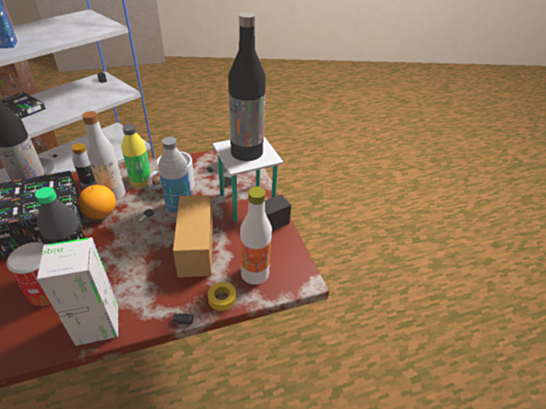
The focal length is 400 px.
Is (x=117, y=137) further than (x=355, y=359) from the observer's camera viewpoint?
Yes

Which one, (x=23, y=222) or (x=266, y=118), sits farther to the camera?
(x=266, y=118)

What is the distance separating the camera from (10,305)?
0.78 metres

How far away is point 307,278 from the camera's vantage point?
856mm

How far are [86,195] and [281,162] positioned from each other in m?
0.45

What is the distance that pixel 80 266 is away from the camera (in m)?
0.61

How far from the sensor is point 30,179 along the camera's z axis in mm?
914

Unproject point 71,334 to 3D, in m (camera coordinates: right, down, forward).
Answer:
(-0.352, 0.227, 0.695)

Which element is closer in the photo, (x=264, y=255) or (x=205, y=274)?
(x=264, y=255)

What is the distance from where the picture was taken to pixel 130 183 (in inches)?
41.64

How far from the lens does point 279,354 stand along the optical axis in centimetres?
144.9

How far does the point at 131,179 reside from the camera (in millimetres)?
1041

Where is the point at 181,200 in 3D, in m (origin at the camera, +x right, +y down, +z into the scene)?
(-0.205, -0.009, 0.893)

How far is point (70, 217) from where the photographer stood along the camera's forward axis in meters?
0.74

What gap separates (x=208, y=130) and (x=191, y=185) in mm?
1566

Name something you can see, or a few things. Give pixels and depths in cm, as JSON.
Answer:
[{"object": "box", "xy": [194, 236], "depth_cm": 81.4}, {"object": "bottle", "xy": [246, 95], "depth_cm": 78.7}]

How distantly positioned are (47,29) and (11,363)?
1273 mm

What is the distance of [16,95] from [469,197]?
2.21 meters
